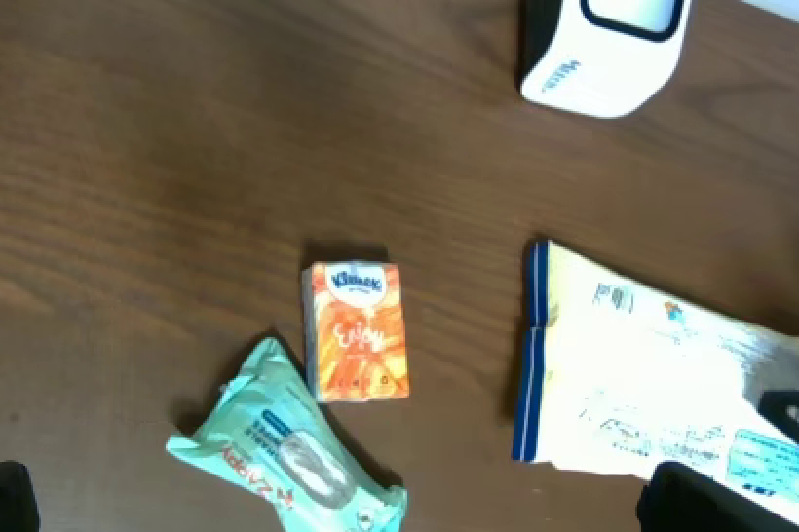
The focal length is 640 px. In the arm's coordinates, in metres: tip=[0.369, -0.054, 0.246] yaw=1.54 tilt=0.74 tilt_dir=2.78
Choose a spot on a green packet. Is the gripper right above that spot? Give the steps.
Green packet: at (264, 443)
Spot straight below the gripper: (195, 449)
Gap right in the image ≈ 0.033 m
Gap up in the image ≈ 0.003 m
Image right, in the arm's axes = (cos(yaw), sin(yaw)) = (cos(1.54), sin(1.54)) = (0.031, 1.000)
Image up, in the arm's axes = (-sin(yaw), cos(yaw)) = (-1.000, 0.031)
Move = gap right × image right + gap up × image up = 0.033 × (0.031, 1.000) + 0.003 × (-1.000, 0.031) = (-0.002, 0.033) m
New position = tip + move = (0.369, -0.054) + (-0.002, 0.033) = (0.367, -0.021) m
Length of the move = √((-0.002)² + 0.033²) = 0.033 m
Lined up (within 0.02 m)? 0.033 ≥ 0.02, so no
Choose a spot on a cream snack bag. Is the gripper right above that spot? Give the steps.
Cream snack bag: at (649, 371)
Spot straight below the gripper: (195, 449)
Gap right in the image ≈ 0.261 m
Gap up in the image ≈ 0.046 m
Image right, in the arm's axes = (cos(yaw), sin(yaw)) = (cos(1.54), sin(1.54)) = (0.031, 1.000)
Image up, in the arm's axes = (-sin(yaw), cos(yaw)) = (-1.000, 0.031)
Move = gap right × image right + gap up × image up = 0.261 × (0.031, 1.000) + 0.046 × (-1.000, 0.031) = (-0.038, 0.262) m
New position = tip + move = (0.369, -0.054) + (-0.038, 0.262) = (0.331, 0.208) m
Length of the move = √((-0.038)² + 0.262²) = 0.265 m
Lined up (within 0.02 m)? 0.265 ≥ 0.02, so no
